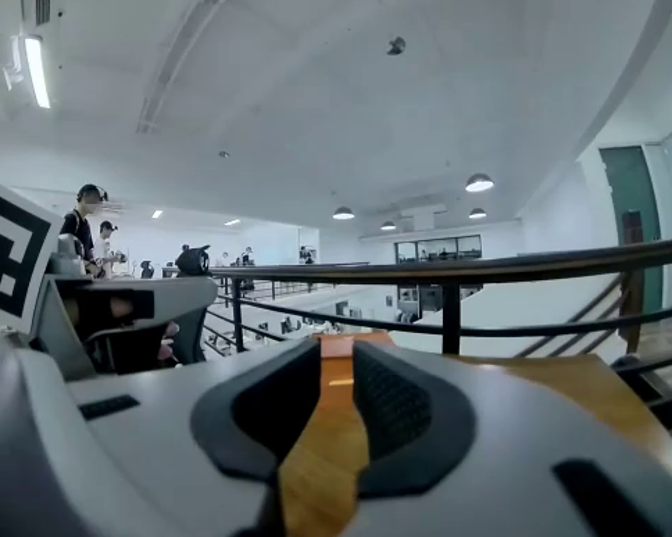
Compute the depth of point (171, 104) in camera coordinates. (Unit: cm) Digits only.
189
I need the depth offset of point (349, 120) relative to point (335, 83), please. (Unit: cm) Digits only.
63
I want to know how far point (171, 104) is from point (363, 131). (Unit: cm) Digits only.
286
Work out how far point (346, 357) is from the camera's viewpoint. (Unit: cm) Digits only.
50
Depth estimate for point (460, 183), please. (Unit: cm) Digits only.
408
Report the depth value at point (189, 157). (Unit: cm) Digits only.
298
Tell me the distance between the camera and point (363, 131). (Unit: cm) Digits only.
285
Give an estimate of the distance between point (335, 83) and point (349, 120). (Unit: cm) Digits only.
67
